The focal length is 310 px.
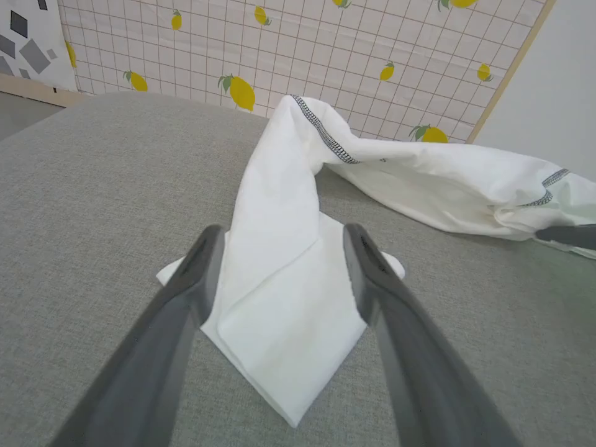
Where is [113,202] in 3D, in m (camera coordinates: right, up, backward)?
(-0.158, 0.018, -0.248)

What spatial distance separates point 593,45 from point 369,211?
1.025 metres

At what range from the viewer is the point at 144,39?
0.834 metres

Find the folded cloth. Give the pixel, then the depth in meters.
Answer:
(284, 305), 0.207 meters

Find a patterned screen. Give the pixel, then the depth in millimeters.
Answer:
(260, 55), 829 millimeters

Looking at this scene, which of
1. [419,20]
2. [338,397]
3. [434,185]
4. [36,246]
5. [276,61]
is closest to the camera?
[338,397]

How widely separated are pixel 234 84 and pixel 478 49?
0.654 meters

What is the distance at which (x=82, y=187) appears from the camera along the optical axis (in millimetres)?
254

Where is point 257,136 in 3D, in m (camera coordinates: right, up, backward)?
(-0.052, 0.114, -0.389)

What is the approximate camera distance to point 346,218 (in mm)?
294

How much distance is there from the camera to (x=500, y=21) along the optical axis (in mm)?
725

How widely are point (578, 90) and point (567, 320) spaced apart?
1.021 m

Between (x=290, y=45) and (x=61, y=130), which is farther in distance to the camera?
(x=290, y=45)

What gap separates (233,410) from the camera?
160mm

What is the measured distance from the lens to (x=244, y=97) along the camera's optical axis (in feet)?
2.996

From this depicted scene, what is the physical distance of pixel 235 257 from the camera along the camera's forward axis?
219 mm

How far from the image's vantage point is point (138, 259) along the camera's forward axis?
0.697 feet

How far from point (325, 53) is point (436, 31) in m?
0.275

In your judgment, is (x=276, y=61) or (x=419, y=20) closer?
(x=419, y=20)
